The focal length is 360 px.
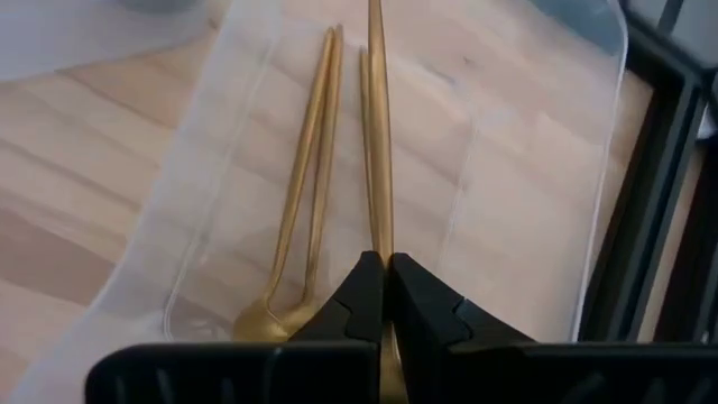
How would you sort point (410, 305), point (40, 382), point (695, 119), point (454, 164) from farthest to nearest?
point (695, 119) > point (454, 164) > point (40, 382) > point (410, 305)

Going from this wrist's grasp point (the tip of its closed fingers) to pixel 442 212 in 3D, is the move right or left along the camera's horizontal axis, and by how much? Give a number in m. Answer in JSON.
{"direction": "right", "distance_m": 0.036}

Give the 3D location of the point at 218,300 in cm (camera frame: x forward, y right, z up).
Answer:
(16.4, -6.3, -4.4)

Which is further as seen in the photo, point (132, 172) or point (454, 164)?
point (454, 164)

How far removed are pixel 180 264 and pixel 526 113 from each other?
20.8 centimetres

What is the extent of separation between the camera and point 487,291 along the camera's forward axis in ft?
0.65

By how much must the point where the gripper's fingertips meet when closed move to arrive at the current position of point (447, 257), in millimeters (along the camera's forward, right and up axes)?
(85, 37, -11)

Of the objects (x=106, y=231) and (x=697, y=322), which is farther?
(x=697, y=322)

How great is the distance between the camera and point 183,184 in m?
0.17

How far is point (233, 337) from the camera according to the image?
0.16 m

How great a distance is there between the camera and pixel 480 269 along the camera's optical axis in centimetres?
19.9

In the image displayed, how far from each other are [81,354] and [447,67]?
227 millimetres

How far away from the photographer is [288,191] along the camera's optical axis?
0.586 ft

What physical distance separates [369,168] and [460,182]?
0.05m

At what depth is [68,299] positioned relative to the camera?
0.15m

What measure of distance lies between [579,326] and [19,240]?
0.28 m

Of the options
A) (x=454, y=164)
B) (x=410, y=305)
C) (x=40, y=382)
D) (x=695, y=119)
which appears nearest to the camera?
(x=410, y=305)

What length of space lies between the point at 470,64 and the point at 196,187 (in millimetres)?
167

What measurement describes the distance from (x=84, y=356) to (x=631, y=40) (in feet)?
1.13

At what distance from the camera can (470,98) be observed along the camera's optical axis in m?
0.21

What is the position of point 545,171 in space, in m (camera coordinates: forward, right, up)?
(0.219, 0.114, 0.019)

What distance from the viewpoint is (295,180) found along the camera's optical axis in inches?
7.04

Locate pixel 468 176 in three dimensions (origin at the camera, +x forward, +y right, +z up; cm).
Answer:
(20.5, 6.3, 1.5)

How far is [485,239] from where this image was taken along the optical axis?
20.2 centimetres

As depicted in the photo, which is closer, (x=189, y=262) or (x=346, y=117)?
(x=189, y=262)

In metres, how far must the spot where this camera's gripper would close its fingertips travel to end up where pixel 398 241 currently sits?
0.08

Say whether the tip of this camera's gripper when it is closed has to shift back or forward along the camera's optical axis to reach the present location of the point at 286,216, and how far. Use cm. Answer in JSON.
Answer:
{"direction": "forward", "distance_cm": 6.7}
